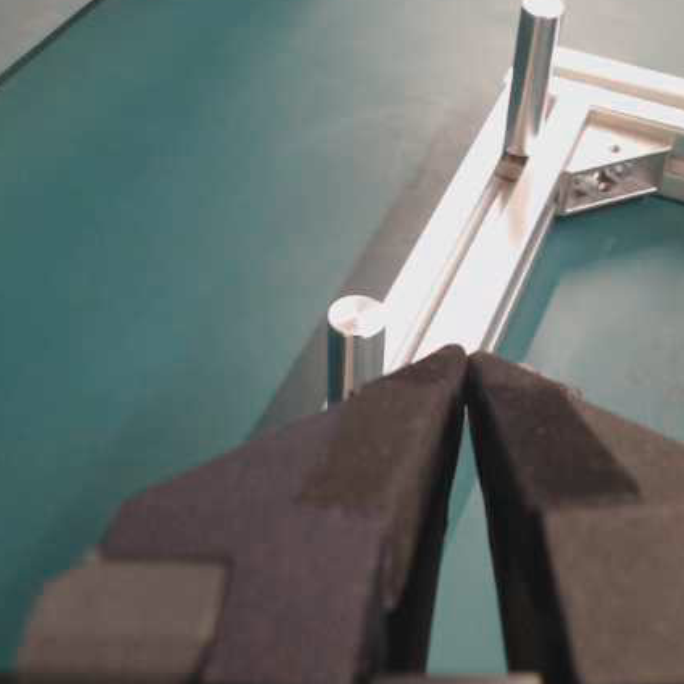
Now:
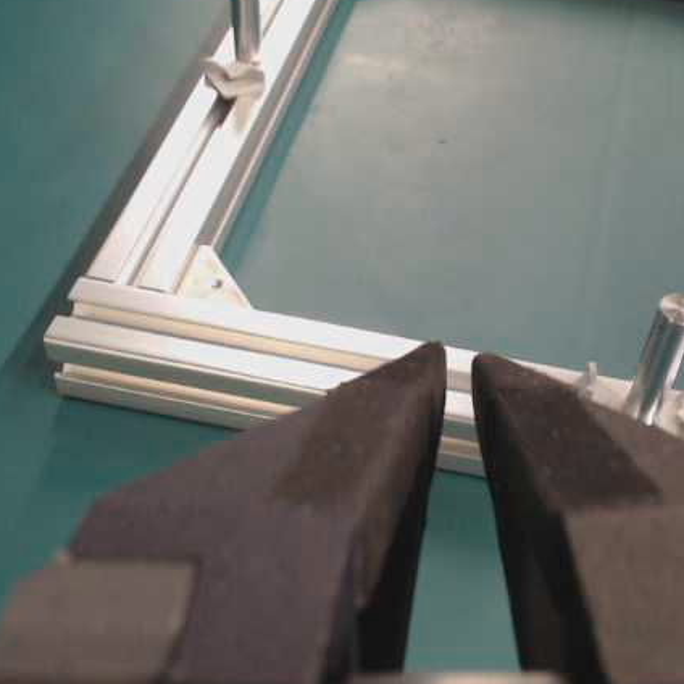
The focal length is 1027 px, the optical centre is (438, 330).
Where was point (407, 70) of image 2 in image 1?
hidden
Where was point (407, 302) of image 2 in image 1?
out of view
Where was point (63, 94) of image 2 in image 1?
[53, 456]
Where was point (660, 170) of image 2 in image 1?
out of view
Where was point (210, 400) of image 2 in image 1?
out of view
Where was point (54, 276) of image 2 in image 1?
out of view
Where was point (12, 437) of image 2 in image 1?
out of view
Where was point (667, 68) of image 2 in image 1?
out of view
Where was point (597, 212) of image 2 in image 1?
out of view
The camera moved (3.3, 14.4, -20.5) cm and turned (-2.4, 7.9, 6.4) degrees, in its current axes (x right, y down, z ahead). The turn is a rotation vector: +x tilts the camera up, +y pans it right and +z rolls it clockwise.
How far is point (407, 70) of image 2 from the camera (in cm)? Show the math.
Same point in image 1: hidden, so can't triangulate
Estimated depth ≈ 50.3 cm
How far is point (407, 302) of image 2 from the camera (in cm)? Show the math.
Same point in image 1: out of view, so can't triangulate
Estimated depth ≈ 40.0 cm
